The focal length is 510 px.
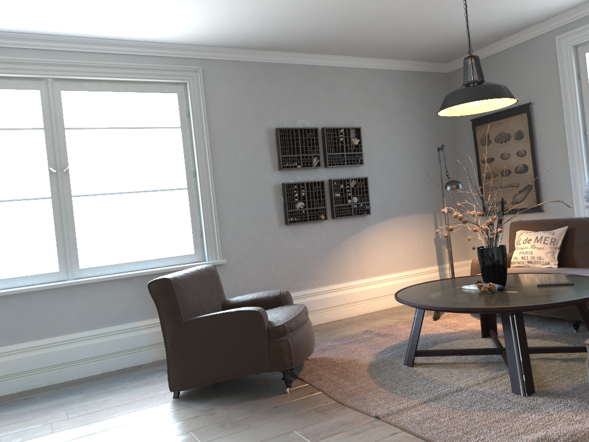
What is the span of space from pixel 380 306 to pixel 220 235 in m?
1.96

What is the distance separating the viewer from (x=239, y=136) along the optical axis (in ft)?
16.0

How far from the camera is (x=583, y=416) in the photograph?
2.38 meters

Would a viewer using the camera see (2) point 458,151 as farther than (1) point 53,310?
Yes

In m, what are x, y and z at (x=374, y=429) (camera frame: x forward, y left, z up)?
(2.52, -0.40, -1.04)

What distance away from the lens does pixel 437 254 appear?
5989 mm

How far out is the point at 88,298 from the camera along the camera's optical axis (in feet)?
13.6

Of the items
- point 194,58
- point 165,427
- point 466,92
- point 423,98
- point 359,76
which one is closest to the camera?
point 165,427

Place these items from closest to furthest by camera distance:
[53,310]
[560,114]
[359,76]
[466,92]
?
1. [466,92]
2. [53,310]
3. [560,114]
4. [359,76]

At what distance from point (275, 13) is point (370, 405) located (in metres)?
3.03

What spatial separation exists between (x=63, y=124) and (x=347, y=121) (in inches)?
110

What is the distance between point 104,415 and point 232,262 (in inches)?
75.4

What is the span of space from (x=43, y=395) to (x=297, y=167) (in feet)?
9.63

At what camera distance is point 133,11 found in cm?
379

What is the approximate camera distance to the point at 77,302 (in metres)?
4.12

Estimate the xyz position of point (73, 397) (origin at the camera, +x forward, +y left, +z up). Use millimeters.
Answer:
(3572, 1545, -1258)

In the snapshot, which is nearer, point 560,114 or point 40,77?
point 40,77

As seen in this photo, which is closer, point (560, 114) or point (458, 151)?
point (560, 114)

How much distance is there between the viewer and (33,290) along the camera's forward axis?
391cm

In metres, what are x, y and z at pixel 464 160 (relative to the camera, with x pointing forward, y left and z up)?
(6.13, -2.04, 0.69)

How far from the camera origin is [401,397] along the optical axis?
2.86 meters

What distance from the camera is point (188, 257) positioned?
4.61 m

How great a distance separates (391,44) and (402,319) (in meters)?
2.76
